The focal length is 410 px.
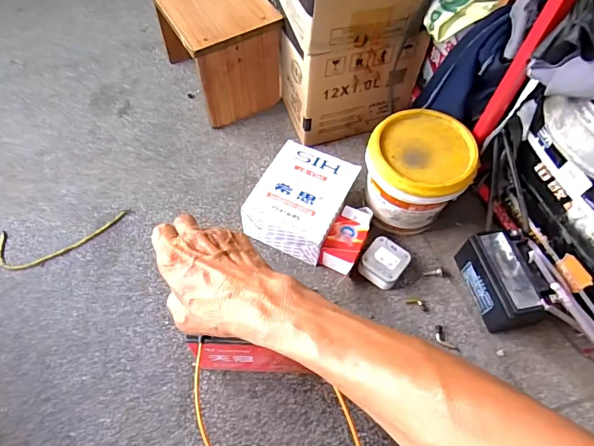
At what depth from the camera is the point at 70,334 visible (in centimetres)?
67.8

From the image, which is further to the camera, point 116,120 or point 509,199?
point 116,120

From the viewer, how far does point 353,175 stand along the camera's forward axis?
78.0 centimetres

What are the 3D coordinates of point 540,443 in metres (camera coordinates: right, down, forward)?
(0.103, 0.094, 0.183)

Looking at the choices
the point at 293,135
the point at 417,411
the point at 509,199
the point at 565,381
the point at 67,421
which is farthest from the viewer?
the point at 293,135

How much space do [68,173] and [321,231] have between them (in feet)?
1.930

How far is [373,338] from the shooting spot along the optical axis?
23.7 centimetres

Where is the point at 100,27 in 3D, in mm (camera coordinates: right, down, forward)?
(-553, -548, 1115)

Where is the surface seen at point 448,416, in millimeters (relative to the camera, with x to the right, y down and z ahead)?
(71, 92, 198)

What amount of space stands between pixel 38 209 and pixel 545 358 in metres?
0.984

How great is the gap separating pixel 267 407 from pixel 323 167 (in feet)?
1.427

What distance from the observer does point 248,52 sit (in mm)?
842

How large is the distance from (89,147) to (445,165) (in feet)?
2.461

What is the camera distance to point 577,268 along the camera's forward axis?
688mm

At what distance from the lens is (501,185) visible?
756 millimetres

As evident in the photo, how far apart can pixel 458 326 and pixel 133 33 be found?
1.082 meters

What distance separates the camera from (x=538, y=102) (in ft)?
2.204

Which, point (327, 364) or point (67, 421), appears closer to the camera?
point (327, 364)

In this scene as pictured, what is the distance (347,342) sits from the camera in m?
0.238

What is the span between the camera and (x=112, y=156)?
89.3cm

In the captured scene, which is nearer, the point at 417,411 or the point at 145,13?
the point at 417,411

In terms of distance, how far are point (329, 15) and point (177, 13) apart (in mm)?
349

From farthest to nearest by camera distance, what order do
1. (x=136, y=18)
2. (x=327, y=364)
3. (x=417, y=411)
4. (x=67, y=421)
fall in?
(x=136, y=18)
(x=67, y=421)
(x=327, y=364)
(x=417, y=411)
